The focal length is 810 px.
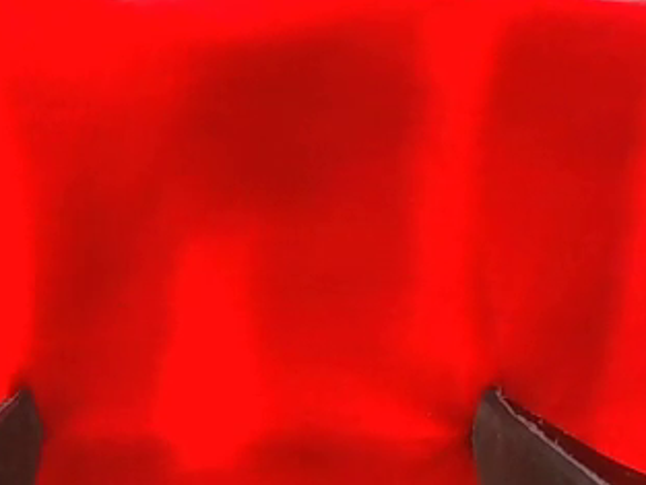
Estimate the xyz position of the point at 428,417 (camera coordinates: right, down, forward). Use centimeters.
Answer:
(1.9, 3.1, 14.3)

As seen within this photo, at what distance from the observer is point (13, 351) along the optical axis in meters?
0.137

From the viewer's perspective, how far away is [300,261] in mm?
135

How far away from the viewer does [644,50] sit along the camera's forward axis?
12.8cm

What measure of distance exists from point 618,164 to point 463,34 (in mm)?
32

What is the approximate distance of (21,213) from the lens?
12.9cm

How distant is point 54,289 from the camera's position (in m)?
0.134

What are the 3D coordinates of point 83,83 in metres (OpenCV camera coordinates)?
(-0.037, -0.025, 0.125)

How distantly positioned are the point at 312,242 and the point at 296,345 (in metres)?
0.018

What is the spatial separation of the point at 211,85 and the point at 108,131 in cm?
1.8

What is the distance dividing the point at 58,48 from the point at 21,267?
3.6cm

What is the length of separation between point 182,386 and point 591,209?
0.075 m

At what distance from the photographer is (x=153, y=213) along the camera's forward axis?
0.132 metres

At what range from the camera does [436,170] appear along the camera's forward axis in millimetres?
131

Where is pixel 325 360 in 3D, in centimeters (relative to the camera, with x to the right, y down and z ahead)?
(0.0, 2.0, 13.9)

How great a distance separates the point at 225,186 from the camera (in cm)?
13.2

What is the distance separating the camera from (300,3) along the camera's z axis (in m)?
0.126

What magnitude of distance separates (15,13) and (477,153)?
7.5 centimetres
